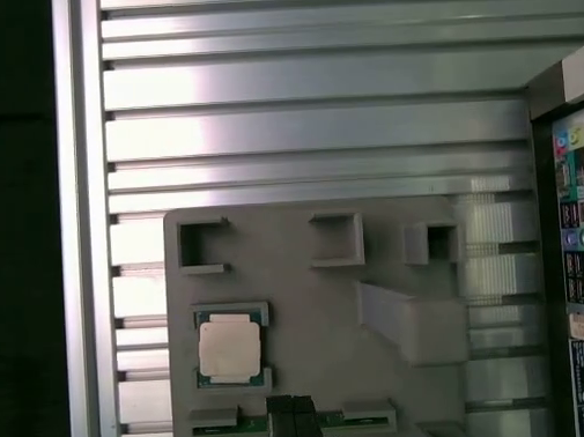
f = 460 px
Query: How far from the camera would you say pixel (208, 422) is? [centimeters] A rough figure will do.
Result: 31
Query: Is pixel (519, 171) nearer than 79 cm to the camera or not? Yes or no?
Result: yes
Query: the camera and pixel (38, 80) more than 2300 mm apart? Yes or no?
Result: no
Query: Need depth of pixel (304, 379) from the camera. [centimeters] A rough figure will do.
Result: 34
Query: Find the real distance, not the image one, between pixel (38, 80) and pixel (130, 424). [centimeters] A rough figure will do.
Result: 113
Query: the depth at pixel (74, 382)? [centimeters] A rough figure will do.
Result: 33
